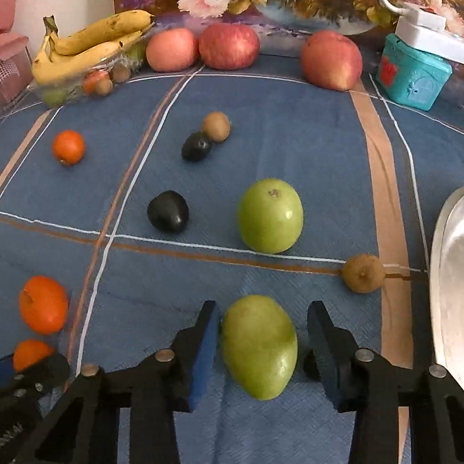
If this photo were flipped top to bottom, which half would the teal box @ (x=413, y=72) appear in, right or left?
right

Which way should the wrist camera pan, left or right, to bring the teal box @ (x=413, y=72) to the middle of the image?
right

